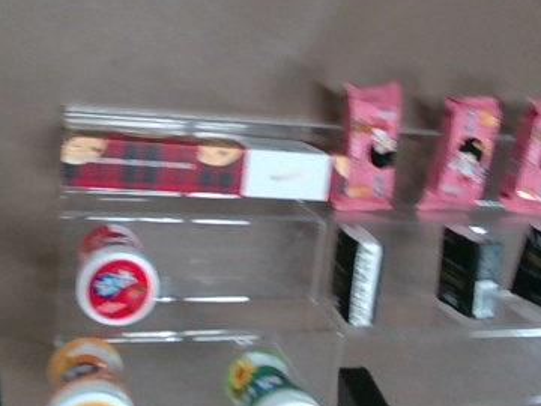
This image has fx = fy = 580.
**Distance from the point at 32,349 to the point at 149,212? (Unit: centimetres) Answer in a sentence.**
The real-world distance between the point at 149,212 and the point at 32,349 is approximately 17.9 cm.

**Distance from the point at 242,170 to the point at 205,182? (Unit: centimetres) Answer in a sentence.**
The real-world distance between the point at 205,182 and the point at 242,170 is approximately 3.3 cm.

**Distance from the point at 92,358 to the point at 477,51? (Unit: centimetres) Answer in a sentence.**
The real-world distance between the point at 477,51 and the point at 92,358 is approximately 51.8 cm.

